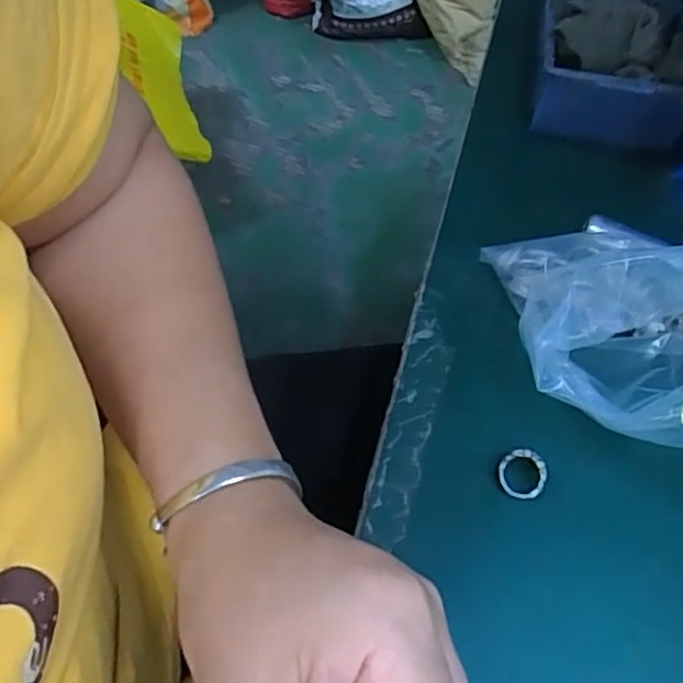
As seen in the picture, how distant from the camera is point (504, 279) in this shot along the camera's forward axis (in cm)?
34.7

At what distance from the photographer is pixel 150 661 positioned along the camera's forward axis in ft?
1.063

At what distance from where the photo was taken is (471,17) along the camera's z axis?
1472 mm

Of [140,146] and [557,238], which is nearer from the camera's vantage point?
[140,146]

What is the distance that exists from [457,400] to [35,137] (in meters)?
0.218

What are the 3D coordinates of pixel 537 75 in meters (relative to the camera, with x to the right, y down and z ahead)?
(0.119, -0.162, 0.377)

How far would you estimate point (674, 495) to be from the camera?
0.302m

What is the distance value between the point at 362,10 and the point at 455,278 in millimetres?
1522

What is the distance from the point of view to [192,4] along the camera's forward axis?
1799mm

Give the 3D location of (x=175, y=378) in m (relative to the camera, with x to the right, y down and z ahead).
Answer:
(-0.060, 0.012, 0.238)

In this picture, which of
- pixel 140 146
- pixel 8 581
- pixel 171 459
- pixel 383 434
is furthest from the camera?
pixel 383 434

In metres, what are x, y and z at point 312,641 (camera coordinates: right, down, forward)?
(-0.008, 0.077, 0.180)

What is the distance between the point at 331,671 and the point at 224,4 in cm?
209.8

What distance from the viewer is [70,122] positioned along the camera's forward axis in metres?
0.202

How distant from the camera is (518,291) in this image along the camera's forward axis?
340mm

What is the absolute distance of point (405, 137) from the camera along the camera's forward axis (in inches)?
56.84

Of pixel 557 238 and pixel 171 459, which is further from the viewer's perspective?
pixel 557 238

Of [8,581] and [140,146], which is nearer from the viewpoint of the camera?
[8,581]

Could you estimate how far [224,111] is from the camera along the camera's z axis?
1559 mm

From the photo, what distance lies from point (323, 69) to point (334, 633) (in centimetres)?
164.5

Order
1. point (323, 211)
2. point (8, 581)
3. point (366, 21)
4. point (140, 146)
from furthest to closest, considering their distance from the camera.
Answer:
1. point (366, 21)
2. point (323, 211)
3. point (140, 146)
4. point (8, 581)

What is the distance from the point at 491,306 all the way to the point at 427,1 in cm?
141.4

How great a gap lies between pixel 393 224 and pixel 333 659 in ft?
3.804
